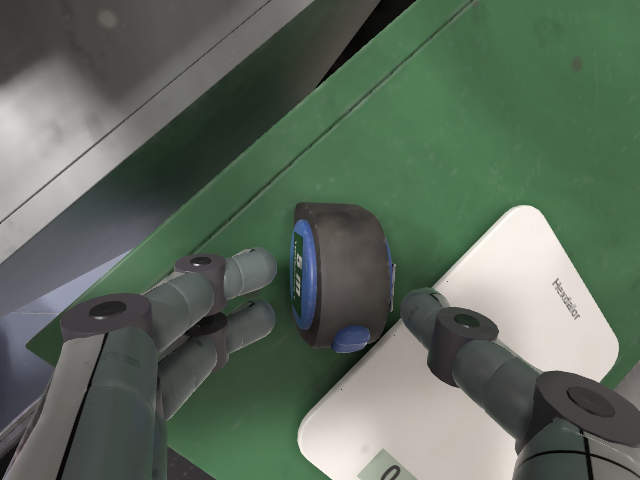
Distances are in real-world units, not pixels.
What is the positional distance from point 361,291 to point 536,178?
0.601 feet

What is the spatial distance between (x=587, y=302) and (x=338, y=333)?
0.216m

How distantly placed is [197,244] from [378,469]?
0.183 m

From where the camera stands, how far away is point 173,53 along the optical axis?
0.209m

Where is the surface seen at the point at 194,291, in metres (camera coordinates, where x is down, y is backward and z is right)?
(0.015, -0.090, -0.036)

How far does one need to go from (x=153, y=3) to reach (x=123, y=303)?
0.220 m

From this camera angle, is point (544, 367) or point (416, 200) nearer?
point (416, 200)

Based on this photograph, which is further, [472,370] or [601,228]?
[601,228]

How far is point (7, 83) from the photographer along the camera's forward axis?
0.189m

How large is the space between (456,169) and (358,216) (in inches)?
4.15

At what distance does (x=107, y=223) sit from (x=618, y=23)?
471 mm

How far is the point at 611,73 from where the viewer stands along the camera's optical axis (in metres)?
0.231

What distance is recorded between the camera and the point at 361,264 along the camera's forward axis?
0.425ft

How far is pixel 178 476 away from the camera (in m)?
0.323

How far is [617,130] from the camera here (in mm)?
240

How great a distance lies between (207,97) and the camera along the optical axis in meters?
0.229

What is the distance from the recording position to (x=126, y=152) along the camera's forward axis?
0.210 meters

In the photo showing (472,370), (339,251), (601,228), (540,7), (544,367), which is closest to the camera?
(472,370)

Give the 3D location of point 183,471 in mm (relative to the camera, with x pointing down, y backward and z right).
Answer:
(240, -324, -141)

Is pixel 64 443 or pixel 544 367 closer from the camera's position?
pixel 64 443

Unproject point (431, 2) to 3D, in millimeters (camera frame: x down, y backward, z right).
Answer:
(-143, -188, 67)

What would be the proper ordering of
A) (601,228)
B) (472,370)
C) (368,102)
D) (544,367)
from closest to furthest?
(472,370), (368,102), (544,367), (601,228)

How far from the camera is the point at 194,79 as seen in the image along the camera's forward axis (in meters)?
0.214
